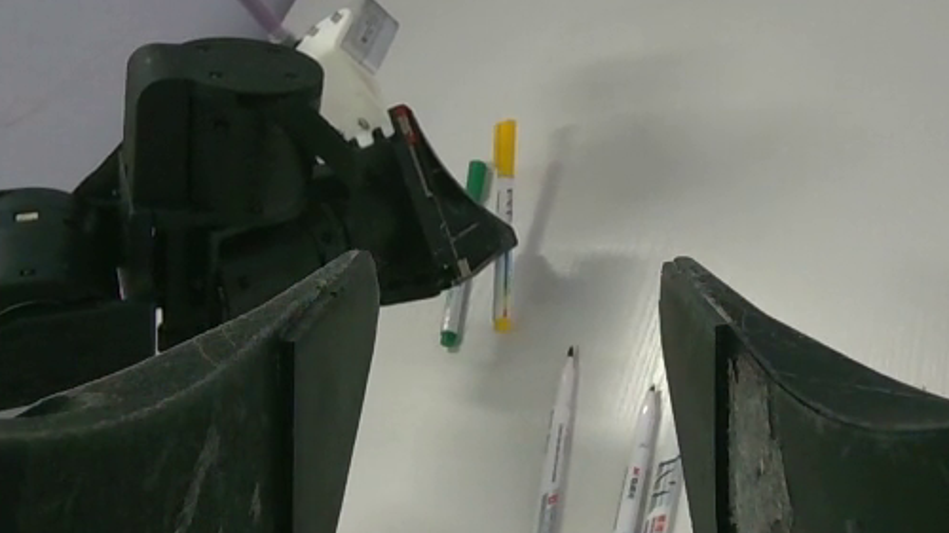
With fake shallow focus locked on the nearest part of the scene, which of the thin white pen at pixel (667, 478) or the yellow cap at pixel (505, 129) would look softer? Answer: the yellow cap
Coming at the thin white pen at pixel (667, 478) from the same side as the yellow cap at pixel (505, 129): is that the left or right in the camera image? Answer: left
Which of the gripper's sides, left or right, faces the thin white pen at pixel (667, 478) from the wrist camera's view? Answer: right
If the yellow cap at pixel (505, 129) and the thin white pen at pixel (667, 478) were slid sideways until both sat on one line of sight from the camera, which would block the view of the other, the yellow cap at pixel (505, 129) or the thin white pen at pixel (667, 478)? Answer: the thin white pen
